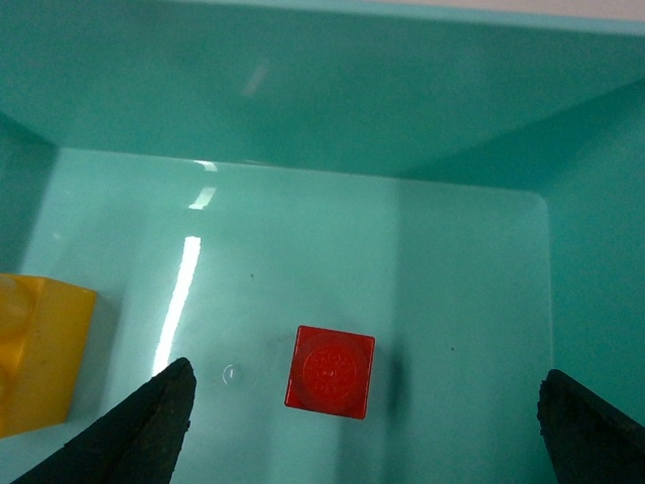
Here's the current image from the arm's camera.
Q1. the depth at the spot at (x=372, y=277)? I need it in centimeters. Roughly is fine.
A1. It's roughly 20 centimeters from the lens.

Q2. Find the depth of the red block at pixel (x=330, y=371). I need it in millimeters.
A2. The depth is 138 millimeters.

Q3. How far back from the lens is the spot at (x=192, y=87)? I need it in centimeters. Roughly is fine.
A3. Depth: 16 centimeters.

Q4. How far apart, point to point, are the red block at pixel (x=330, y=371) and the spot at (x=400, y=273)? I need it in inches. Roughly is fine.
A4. It's about 3 inches.

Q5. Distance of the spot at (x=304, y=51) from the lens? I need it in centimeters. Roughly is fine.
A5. It's roughly 13 centimeters from the lens.

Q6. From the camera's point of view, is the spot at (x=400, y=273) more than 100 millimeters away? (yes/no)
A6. yes

